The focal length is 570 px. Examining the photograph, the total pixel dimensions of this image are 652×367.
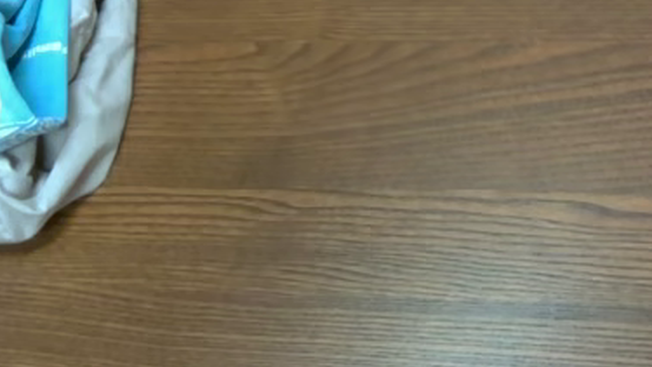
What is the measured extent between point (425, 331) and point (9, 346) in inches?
10.02

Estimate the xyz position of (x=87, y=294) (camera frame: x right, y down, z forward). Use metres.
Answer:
(-0.151, 0.070, 0.349)

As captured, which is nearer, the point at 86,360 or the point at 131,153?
the point at 86,360

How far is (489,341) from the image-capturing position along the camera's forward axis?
0.321m

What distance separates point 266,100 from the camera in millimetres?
406

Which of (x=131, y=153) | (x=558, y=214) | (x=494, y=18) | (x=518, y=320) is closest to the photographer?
(x=518, y=320)

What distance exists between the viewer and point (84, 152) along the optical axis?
0.359m

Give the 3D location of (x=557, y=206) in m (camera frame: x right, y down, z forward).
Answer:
(0.145, 0.015, 0.356)

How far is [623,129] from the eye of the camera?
378 millimetres

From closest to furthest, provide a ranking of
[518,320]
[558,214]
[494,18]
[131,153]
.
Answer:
1. [518,320]
2. [558,214]
3. [131,153]
4. [494,18]

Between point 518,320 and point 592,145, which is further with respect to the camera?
point 592,145

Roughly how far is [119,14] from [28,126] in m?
0.144

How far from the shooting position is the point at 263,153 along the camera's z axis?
0.387m

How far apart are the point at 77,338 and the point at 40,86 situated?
155mm

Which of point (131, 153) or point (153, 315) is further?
point (131, 153)

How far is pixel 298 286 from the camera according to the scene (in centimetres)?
34.3

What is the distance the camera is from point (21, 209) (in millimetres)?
329

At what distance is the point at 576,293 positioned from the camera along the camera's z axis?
1.085 ft

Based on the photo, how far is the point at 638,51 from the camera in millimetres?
405

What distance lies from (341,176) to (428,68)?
104 millimetres

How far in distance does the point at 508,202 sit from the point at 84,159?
0.888ft

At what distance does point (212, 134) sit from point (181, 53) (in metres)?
0.078

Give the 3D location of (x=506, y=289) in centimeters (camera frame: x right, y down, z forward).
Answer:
(10.8, 6.4, 33.4)
